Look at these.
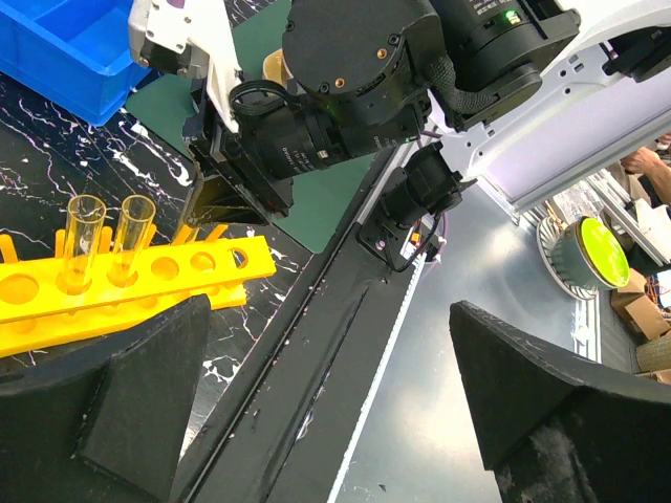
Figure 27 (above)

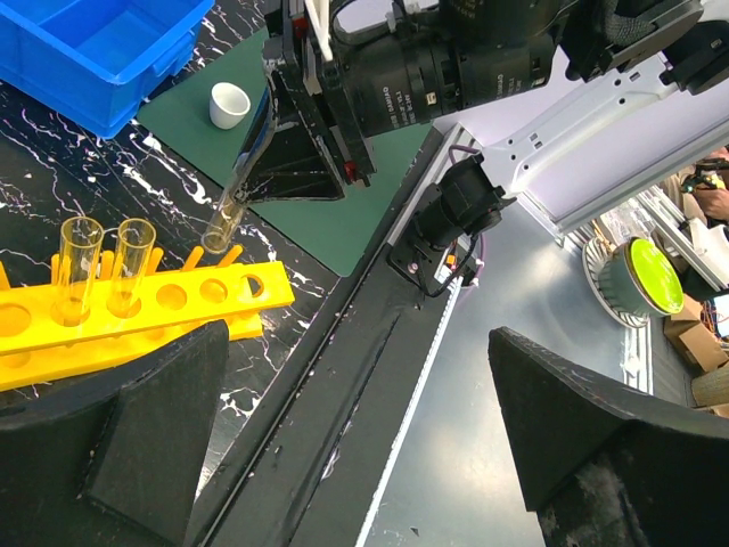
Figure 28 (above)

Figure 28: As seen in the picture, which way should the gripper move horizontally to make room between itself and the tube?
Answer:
Right
